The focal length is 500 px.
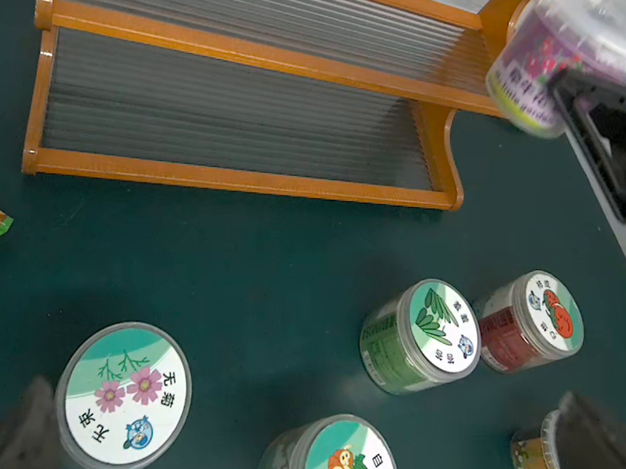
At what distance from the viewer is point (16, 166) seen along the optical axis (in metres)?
0.45

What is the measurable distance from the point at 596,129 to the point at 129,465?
320mm

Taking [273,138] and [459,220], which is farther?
[459,220]

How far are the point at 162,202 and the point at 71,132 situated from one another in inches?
4.20

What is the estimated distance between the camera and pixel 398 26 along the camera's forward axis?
527mm

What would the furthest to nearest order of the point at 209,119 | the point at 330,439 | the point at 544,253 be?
the point at 544,253 → the point at 209,119 → the point at 330,439

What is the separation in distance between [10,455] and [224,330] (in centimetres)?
39.8

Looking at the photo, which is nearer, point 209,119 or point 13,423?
point 13,423

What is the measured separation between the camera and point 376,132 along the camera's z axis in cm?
65.9

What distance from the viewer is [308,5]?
47.3 cm

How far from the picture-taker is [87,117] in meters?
0.49

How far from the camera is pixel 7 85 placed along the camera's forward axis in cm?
46.5

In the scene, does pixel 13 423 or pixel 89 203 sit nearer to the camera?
pixel 13 423

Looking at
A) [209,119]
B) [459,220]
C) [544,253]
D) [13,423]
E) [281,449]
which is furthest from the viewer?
[544,253]

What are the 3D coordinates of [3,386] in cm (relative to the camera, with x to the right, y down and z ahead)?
(-22.7, 10.0, 39.4)

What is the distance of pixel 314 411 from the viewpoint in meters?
0.49

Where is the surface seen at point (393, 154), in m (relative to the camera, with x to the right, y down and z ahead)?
(0.106, -0.103, 0.658)

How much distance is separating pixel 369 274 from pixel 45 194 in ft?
1.09

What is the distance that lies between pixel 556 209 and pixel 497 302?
0.912 feet

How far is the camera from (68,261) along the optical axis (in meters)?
0.44

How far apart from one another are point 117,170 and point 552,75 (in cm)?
36.9

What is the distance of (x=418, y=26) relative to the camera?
542 mm

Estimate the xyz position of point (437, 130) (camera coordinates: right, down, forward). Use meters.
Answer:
(0.166, -0.133, 0.660)
